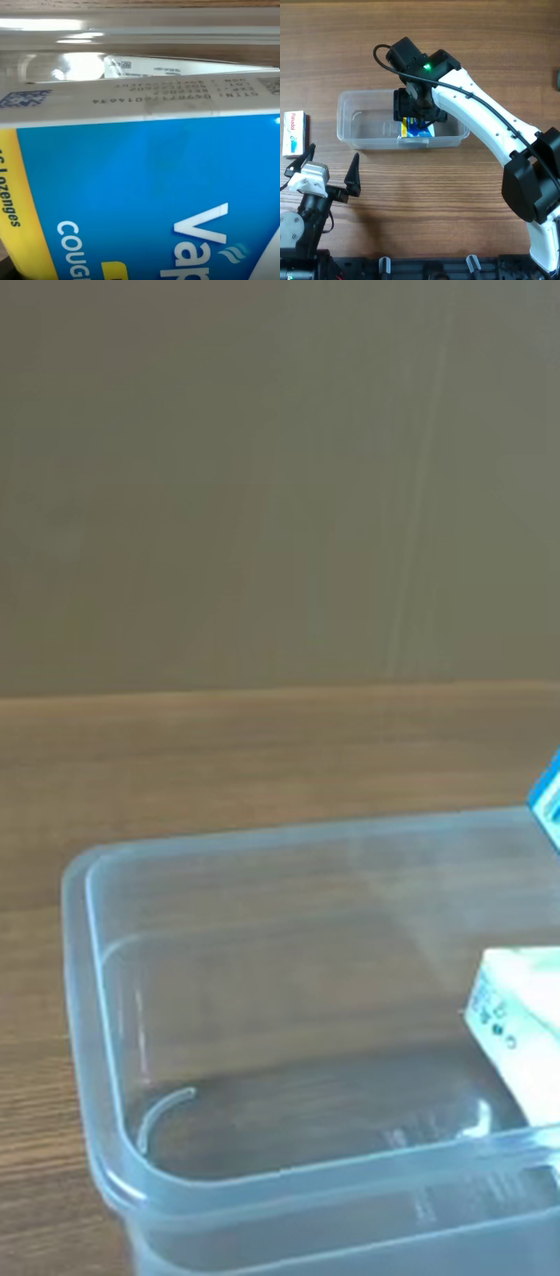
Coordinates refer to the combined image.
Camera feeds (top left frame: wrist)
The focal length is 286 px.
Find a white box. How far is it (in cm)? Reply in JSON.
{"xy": [162, 67], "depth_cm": 17.3}
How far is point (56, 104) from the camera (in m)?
0.056
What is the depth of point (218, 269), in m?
0.069
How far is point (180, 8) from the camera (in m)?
0.164
